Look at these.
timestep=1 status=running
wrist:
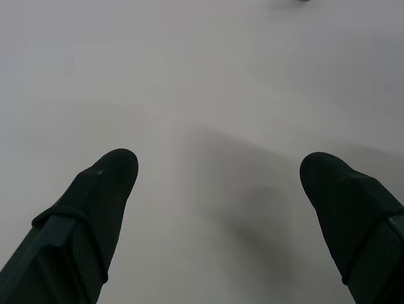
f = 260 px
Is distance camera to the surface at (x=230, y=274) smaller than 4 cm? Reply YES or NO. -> NO
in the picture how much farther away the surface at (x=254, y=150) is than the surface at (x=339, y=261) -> About 5.9 cm further away.
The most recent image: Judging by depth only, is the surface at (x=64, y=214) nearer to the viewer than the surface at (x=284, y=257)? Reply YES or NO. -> YES
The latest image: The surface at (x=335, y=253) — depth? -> Roughly 7.7 cm from the viewpoint.
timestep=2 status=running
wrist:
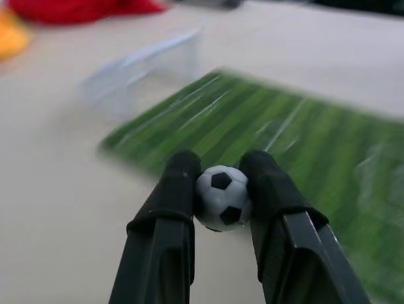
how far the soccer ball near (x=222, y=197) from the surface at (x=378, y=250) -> Roughly 13.1 cm.
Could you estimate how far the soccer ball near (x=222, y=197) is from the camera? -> It's roughly 7.8 cm from the lens.
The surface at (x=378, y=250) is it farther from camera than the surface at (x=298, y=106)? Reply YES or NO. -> NO
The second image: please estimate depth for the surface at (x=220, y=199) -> I'd say 7.8 cm.
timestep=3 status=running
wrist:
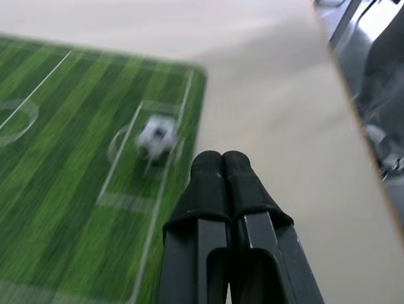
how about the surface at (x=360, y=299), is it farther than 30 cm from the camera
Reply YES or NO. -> NO
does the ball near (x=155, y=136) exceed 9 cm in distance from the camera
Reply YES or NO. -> YES
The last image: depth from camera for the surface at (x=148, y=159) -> About 15.8 cm.
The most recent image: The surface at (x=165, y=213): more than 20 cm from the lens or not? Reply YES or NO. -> NO
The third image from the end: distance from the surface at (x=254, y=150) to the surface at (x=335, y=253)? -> That's roughly 6.6 cm.
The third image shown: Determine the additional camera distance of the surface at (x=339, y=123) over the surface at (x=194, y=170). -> 10.9 cm.
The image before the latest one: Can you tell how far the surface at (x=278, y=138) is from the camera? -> Its depth is about 24.2 cm.
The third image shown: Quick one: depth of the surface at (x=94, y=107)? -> Its depth is about 18.7 cm.
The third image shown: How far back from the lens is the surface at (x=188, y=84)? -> It's about 21.2 cm away.
